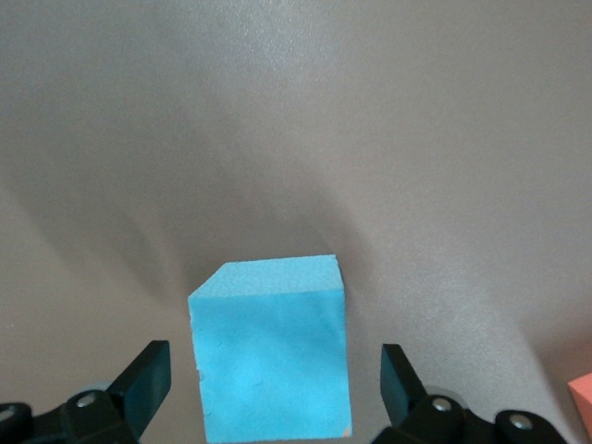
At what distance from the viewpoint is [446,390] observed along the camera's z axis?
7.70 inches

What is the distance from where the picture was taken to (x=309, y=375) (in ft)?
0.445

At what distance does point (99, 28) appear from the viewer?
177 millimetres

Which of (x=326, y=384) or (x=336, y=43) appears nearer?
(x=326, y=384)

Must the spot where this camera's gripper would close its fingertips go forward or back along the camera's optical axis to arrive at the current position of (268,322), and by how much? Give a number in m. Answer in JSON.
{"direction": "back", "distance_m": 0.030}

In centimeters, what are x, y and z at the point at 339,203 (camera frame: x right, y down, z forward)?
(2.1, -1.1, 18.4)

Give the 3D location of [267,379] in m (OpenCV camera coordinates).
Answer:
(-0.012, 0.059, 0.137)

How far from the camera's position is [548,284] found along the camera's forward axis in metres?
0.185

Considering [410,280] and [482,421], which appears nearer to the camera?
[482,421]

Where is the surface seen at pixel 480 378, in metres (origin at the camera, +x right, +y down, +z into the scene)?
(0.099, 0.083, 0.194)

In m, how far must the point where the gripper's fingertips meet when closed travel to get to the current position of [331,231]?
0.069

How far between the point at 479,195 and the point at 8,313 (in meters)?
0.265

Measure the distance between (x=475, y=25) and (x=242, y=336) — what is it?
0.176 meters

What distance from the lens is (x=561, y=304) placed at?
186 millimetres

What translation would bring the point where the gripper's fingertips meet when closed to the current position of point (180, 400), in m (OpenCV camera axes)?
(-0.057, 0.038, 0.040)

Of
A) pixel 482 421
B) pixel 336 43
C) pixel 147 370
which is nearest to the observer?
pixel 482 421

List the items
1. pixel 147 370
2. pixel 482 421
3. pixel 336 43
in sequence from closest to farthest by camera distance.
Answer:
pixel 482 421 < pixel 147 370 < pixel 336 43

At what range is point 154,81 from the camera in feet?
0.590

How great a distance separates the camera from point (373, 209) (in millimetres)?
184

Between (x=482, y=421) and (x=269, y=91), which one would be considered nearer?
(x=482, y=421)

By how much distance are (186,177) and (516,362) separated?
0.202 meters

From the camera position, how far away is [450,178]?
0.590 feet

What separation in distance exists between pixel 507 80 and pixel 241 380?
7.17 inches

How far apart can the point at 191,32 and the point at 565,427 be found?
0.287 m

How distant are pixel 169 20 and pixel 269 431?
0.632 feet

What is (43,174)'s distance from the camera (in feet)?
0.622

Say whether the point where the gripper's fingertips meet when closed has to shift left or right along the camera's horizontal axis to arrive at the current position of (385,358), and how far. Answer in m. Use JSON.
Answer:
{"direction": "right", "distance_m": 0.045}
